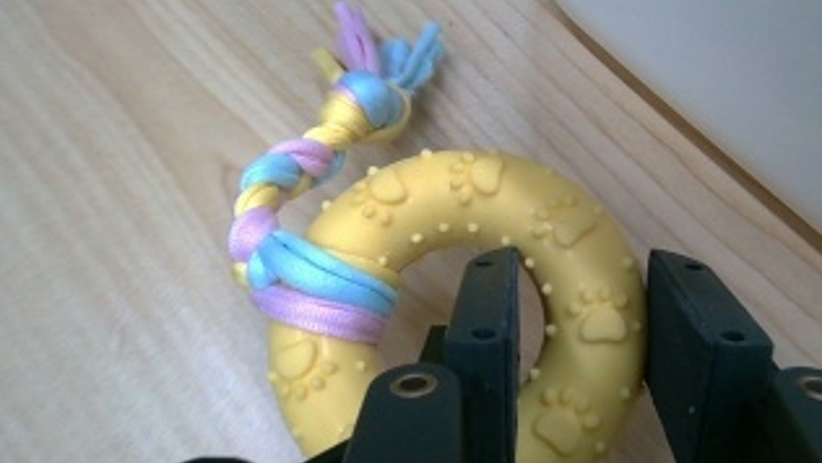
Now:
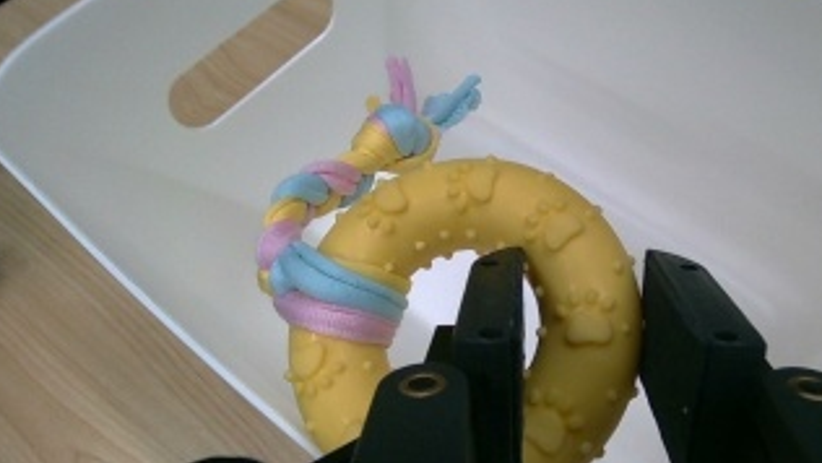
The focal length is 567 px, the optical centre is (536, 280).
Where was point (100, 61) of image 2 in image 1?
out of view
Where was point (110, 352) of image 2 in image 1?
[286, 25]
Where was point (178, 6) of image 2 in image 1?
out of view
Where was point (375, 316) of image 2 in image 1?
moved
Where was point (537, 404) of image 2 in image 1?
moved
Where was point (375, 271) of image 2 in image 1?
moved
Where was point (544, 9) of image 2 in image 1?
out of view
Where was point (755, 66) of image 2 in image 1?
out of view
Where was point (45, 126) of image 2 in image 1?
out of view
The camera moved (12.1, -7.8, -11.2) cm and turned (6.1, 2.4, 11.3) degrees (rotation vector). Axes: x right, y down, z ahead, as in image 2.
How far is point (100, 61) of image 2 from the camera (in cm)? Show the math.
Match in image 1: out of view, so can't triangulate
Estimated depth ≈ 18.3 cm
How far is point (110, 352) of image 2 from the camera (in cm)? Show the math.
Match in image 1: (286, 25)
Lens distortion: small
Without the rotation = (286, 25) rotated by (-6.1, -2.4, -11.3) degrees = (228, 144)
Shift in y = 144 - 352 = -208 px
Pixels from centre = 144 - 280 = -136 px
Depth = (focal length × move down - pixels from centre × move ahead) / shift = (567 × (-7.8) - (-136) × (-11.2)) / (-208) = (-4422.6 - 1523.2) / (-208) = -5945.8 / (-208) = 28.6 cm
